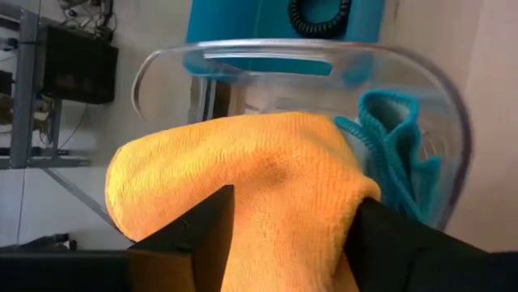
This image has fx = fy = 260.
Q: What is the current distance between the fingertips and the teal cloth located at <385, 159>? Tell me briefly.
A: That's about 4.2 cm.
